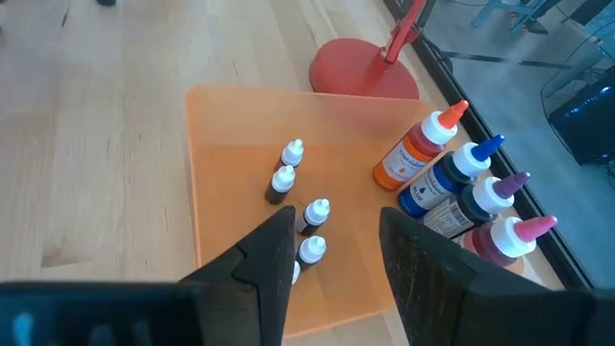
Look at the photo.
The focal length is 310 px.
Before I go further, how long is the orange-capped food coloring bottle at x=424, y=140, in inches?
The actual length of the orange-capped food coloring bottle at x=424, y=140 is close to 4.6 in.
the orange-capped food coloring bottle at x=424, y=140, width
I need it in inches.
From the image, the width of the orange-capped food coloring bottle at x=424, y=140 is estimated at 1.4 in.
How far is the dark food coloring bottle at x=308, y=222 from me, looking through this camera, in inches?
From where the picture was taken, the dark food coloring bottle at x=308, y=222 is about 10.1 in away.
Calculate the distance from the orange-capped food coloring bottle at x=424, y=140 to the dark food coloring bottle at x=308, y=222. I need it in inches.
The 3D distance between the orange-capped food coloring bottle at x=424, y=140 and the dark food coloring bottle at x=308, y=222 comes to 5.2 in.
